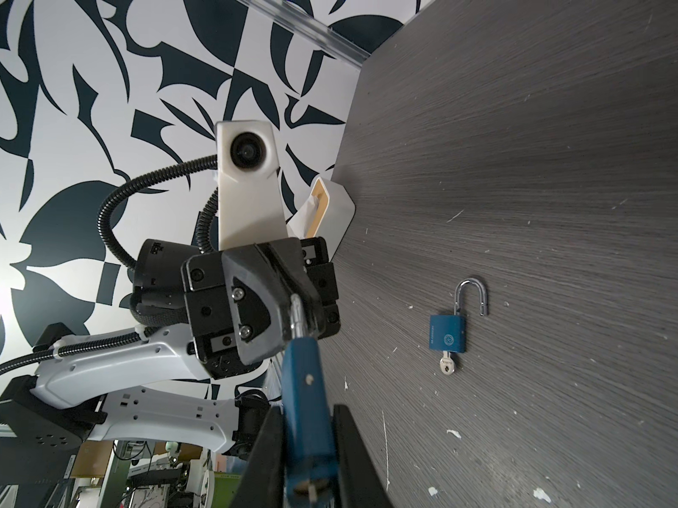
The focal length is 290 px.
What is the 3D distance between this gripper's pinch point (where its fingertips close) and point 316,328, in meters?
0.03

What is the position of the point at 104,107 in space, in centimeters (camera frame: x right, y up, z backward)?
(-50.5, 29.6, -56.3)

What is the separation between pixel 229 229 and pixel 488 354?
251 millimetres

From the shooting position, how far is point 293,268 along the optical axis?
0.476 feet

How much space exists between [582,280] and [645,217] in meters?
0.05

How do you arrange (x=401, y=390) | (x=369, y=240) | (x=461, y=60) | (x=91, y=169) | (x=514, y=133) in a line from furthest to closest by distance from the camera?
(x=91, y=169) > (x=369, y=240) > (x=461, y=60) > (x=401, y=390) > (x=514, y=133)

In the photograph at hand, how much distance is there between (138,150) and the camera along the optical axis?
60.1 cm

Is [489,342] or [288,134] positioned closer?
[489,342]

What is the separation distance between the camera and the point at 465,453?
272mm

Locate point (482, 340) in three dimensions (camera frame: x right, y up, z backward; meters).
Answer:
(0.133, -0.078, -0.285)

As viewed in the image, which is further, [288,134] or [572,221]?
[288,134]

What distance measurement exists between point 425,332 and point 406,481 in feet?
0.50

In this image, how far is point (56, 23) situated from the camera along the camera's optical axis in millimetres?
512

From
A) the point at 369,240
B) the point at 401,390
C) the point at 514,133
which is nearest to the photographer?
the point at 514,133

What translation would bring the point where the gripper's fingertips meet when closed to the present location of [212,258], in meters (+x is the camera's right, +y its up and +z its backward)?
(-0.067, 0.049, -0.075)

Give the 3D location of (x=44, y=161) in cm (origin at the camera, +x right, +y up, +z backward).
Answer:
(-61.7, 18.2, -53.2)

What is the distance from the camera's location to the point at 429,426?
12.24 inches

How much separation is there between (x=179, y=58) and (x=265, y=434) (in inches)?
30.84

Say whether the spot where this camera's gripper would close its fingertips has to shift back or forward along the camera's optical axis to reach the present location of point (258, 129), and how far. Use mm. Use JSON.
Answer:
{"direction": "forward", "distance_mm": 72}

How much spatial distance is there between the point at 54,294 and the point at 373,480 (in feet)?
2.71

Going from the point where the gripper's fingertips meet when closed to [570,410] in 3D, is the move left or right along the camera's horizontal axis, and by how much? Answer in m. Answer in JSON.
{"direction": "right", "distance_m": 0.171}

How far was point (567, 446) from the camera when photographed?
0.699ft

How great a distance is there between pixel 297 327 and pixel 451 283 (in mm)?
265

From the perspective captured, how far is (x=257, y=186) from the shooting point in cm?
17.2

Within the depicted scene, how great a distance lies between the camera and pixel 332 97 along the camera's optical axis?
0.77 meters

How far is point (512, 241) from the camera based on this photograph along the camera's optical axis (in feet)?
0.93

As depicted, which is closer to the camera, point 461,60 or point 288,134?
point 461,60
